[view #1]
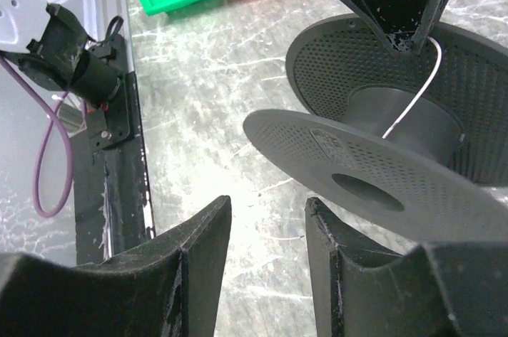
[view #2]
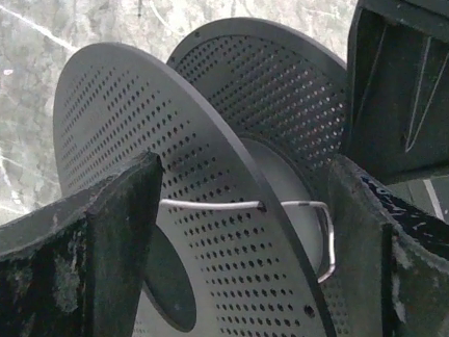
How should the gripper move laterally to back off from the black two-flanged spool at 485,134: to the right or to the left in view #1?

Left.

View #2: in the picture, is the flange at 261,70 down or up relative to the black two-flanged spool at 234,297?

Up.

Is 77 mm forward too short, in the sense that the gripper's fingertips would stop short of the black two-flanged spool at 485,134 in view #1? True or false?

False.

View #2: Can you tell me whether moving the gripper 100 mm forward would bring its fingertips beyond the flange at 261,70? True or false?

True.

